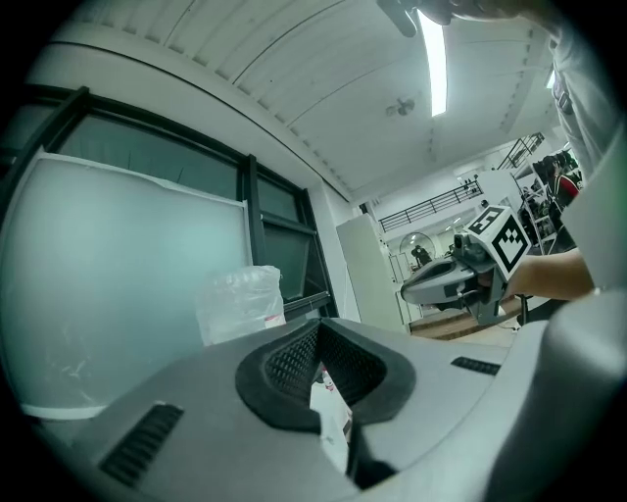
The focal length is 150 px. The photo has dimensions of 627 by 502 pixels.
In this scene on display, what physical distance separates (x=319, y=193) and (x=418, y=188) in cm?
645.6

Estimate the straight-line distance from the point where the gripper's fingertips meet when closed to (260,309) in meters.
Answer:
0.322

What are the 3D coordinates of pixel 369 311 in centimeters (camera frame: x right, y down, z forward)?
(57.6, 65.9, 144.9)

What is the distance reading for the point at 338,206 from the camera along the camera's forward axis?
2.161m

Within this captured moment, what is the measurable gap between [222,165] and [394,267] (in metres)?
2.478

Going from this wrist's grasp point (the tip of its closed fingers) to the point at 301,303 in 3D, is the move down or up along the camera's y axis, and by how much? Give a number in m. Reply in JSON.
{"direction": "down", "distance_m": 0.421}

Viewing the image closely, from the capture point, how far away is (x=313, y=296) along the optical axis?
1418 millimetres

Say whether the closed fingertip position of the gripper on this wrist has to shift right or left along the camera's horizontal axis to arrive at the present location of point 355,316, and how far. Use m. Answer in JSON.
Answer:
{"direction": "right", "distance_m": 0.425}

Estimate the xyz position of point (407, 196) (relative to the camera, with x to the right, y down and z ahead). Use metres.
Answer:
(4.301, -2.476, 6.092)

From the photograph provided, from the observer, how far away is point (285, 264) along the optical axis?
1.505 meters

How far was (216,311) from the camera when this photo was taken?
1.060 ft

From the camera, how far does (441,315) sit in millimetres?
1748

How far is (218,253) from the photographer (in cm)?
85.6

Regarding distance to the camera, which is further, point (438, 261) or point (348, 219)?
point (348, 219)

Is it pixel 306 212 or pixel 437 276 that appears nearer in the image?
pixel 437 276

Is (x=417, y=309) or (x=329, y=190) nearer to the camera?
(x=417, y=309)

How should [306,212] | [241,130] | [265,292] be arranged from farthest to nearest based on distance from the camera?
[306,212] > [241,130] > [265,292]

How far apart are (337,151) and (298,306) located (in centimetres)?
197.9

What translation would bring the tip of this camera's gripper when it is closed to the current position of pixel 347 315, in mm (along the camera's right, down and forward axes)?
(342, 672, 1415)

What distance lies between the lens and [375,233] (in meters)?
1.486

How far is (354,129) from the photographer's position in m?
1.495

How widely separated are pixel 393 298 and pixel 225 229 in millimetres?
1586

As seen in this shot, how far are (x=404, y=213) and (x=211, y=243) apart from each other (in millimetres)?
7386

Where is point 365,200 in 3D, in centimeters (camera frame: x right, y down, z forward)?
(101.5, -98.1, 281.0)

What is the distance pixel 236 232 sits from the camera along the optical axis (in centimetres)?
101.7

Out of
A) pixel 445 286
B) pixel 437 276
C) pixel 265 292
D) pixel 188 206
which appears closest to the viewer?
pixel 445 286

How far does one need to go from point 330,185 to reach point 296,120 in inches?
44.13
